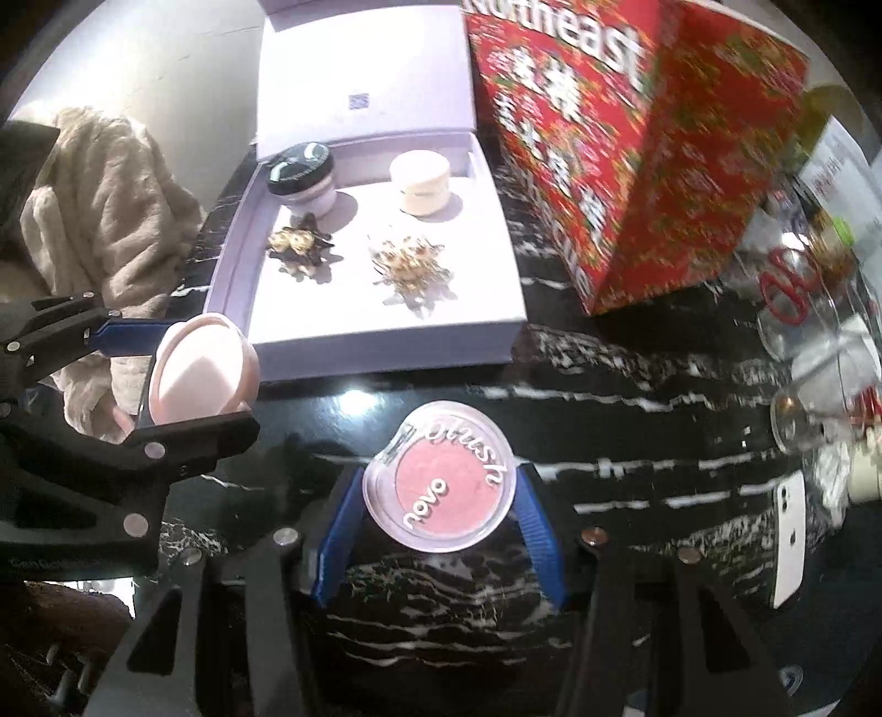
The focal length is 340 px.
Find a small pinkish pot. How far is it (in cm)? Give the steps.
Position in the image: (439, 488)
Opposite edges: (392, 439), (498, 524)
Size in the image = √((498 - 392)² + (524 - 439)²) = 136 px
Actual size ≈ 4.9 cm
Depth = focal length × actual size / size in the image = 340 × 4.9 / 136 = 12.3 cm
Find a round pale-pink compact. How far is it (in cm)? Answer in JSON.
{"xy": [206, 372], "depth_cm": 12.1}
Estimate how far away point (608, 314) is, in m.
0.26
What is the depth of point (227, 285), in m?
0.23
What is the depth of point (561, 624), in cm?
18.3
